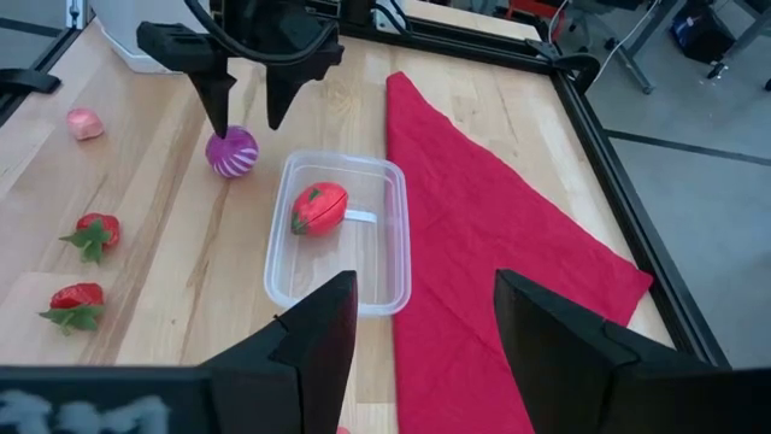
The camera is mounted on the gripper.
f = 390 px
(1) For the shortest reach from an image edge to the purple ball, should the arm enter from the left or right edge?
A: right
B: left
Solution: B
(2) Viewed in portrait after a clockwise quarter-turn, does the purple ball lie toward the bottom or top?
A: bottom
B: top
Solution: B
